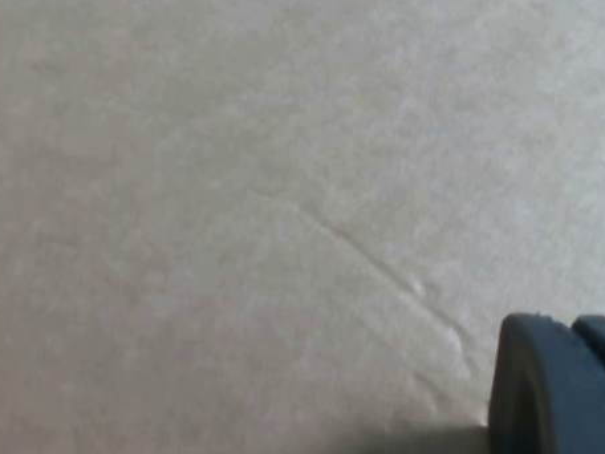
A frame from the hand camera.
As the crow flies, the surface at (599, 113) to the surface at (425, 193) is 4.8 cm.
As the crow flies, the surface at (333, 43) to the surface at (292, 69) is 1.3 cm.
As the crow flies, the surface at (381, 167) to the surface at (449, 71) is 3.4 cm.
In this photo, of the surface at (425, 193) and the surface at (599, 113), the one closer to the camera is the surface at (425, 193).
